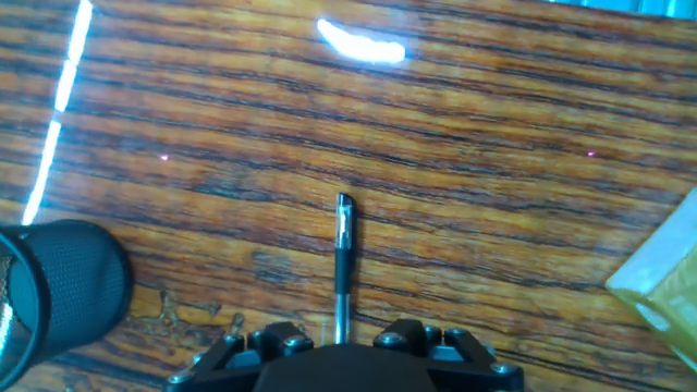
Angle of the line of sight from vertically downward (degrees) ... 3
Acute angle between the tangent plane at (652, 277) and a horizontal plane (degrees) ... 89
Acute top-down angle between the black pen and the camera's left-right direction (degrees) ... 90
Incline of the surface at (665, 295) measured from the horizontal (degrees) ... 24
